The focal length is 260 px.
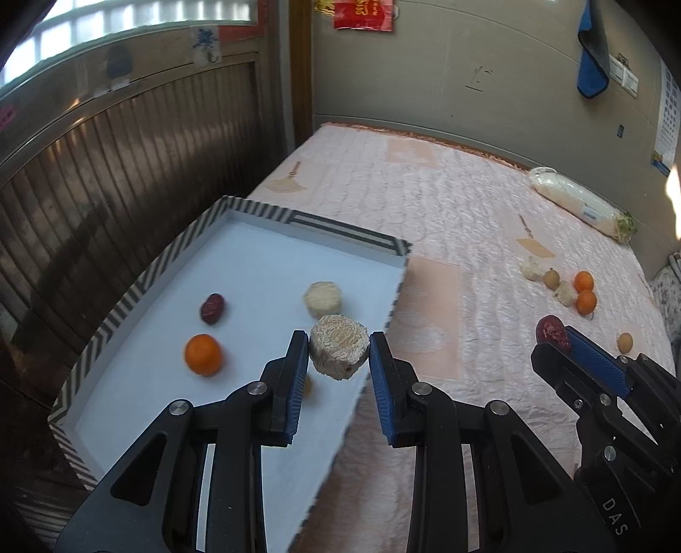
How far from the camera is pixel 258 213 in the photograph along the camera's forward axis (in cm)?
28.3

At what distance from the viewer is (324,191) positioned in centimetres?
35.9

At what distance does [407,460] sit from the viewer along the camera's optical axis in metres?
0.147

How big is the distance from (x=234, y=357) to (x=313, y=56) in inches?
31.14

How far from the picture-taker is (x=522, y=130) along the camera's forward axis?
0.538m

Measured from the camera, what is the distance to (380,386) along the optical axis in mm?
87

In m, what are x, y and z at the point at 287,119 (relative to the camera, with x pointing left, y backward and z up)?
(0.139, -0.626, 0.440)

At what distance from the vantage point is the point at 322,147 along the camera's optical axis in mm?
472

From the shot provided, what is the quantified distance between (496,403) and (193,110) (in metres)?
0.511

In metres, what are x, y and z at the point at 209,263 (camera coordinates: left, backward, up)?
(0.138, -0.260, 0.016)

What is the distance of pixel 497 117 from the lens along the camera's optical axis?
0.542m

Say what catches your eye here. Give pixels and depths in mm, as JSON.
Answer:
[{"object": "pale chunk", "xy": [338, 352], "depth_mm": 110}, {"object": "striped box", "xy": [349, 232], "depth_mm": 256}]

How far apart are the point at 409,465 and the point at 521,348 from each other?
0.155 metres

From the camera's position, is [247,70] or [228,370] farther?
[247,70]

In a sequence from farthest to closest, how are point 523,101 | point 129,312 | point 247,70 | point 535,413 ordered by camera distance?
point 523,101 → point 247,70 → point 129,312 → point 535,413

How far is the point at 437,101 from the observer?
574 mm

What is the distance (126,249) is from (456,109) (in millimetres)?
826

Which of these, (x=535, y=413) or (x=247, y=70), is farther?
(x=247, y=70)
